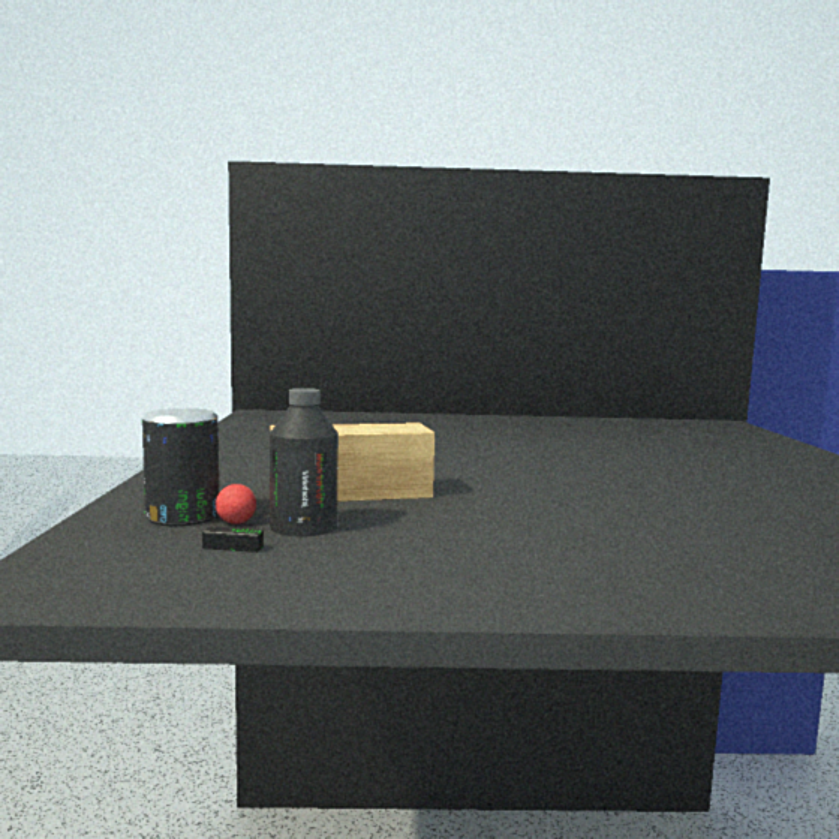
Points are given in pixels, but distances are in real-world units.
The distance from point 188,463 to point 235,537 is 107 millimeters.
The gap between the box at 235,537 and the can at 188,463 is 60 millimeters.
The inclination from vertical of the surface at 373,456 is 0 deg.
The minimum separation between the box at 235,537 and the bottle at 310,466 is 39 millimeters.
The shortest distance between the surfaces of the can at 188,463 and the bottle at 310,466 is 60 millimeters.
